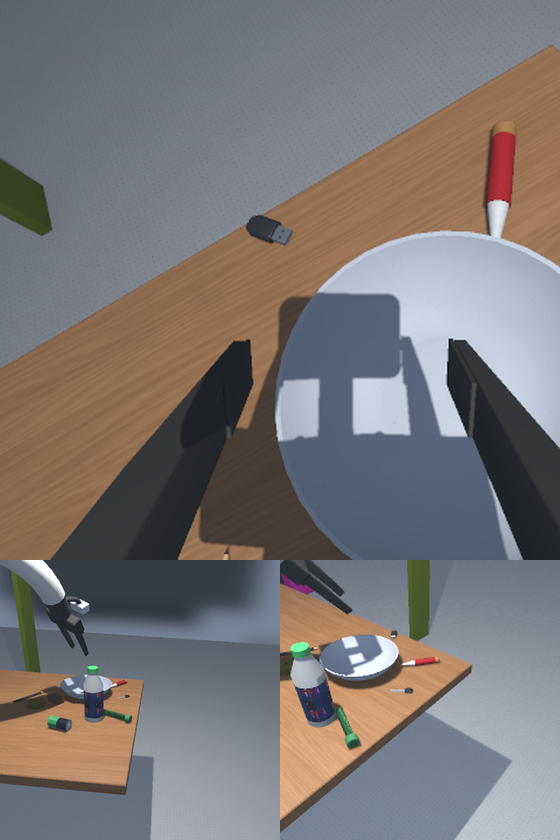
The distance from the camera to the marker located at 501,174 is 30.2 cm.
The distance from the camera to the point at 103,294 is 136.7 cm.
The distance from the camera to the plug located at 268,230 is 36.7 cm.
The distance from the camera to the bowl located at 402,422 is 28.5 cm.
